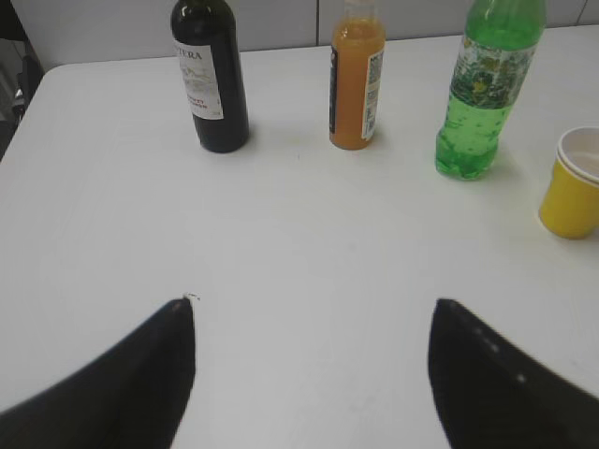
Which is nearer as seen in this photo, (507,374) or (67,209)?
(507,374)

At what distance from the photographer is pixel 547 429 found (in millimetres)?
67

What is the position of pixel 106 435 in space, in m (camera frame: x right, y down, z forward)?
(-0.030, 0.034, 0.071)

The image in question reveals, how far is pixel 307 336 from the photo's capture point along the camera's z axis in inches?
14.22

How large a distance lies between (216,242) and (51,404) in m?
0.359

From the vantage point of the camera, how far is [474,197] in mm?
459

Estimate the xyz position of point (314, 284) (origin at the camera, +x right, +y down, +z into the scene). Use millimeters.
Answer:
(10, 64, 394)

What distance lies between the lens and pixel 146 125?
548mm

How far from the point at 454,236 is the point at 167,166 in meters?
0.306

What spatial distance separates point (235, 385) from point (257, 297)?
2.94 inches

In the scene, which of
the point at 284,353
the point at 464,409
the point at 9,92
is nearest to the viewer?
the point at 464,409

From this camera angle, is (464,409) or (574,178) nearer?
(464,409)

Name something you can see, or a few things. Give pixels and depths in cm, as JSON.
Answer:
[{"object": "paper cup", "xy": [571, 193], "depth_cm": 38.0}, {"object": "sprite", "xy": [482, 93], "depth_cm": 38.2}]

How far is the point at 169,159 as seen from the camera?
508 millimetres

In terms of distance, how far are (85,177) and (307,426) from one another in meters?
0.341

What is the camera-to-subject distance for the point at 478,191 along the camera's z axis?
465 mm

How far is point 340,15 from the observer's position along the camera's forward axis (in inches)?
25.33

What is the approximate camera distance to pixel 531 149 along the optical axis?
1.666 ft
